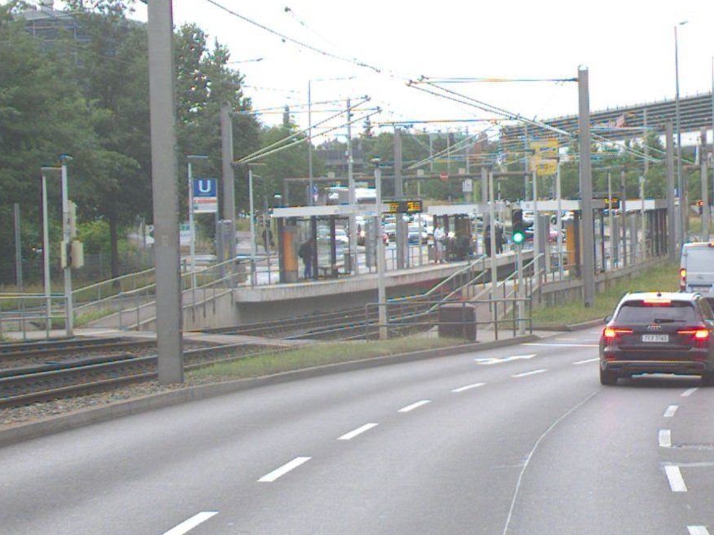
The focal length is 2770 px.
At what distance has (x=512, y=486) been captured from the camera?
69.4ft

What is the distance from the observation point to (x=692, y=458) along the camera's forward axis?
24.8m

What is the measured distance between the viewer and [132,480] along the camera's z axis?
21.8 m

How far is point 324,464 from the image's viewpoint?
23.7 metres

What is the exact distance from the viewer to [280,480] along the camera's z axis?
21674 millimetres

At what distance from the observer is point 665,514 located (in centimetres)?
1883
